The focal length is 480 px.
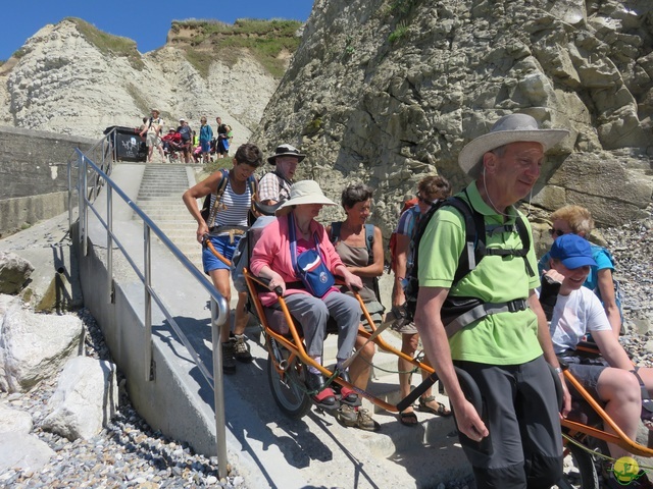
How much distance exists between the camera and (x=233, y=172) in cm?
437

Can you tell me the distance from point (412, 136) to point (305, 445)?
732cm

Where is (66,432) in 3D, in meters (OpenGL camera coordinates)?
(-2.05, -1.49, -3.82)

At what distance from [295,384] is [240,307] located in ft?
3.81

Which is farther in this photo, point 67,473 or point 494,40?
point 494,40

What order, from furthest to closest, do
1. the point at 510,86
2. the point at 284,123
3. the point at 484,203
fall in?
1. the point at 284,123
2. the point at 510,86
3. the point at 484,203

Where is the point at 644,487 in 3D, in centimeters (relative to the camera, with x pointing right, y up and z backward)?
(194, -149, -295)

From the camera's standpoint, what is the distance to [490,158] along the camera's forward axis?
209 cm

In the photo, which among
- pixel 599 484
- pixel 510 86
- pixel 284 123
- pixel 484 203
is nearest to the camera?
pixel 484 203

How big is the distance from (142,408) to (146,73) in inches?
1385

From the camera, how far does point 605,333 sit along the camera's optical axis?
305 cm

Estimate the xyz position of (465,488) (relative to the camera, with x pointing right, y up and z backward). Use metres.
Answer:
(0.90, -1.58, -3.13)

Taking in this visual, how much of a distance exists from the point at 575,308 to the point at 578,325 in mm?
112

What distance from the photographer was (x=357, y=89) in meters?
10.7

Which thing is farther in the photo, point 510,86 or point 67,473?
point 510,86

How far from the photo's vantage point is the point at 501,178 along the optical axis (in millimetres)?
2043

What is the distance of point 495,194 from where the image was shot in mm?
2064

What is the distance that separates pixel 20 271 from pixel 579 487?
6.61 meters

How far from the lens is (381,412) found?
3801mm

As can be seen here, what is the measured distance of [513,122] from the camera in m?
2.06

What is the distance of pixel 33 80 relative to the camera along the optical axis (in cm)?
3016

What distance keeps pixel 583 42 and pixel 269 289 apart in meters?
8.09

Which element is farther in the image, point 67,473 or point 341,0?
point 341,0
